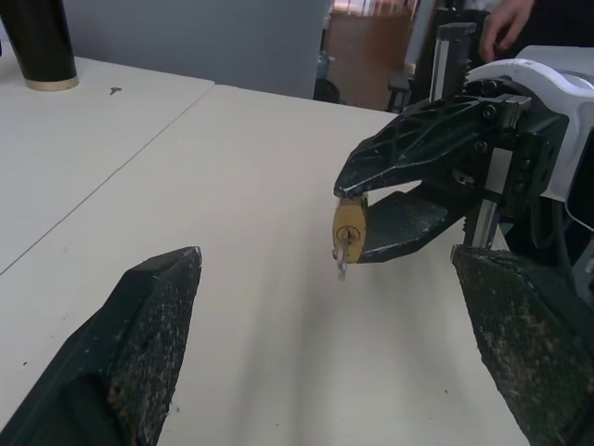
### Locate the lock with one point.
(342,263)

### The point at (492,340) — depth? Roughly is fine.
approximately 8 cm

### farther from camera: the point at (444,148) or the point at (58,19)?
the point at (58,19)

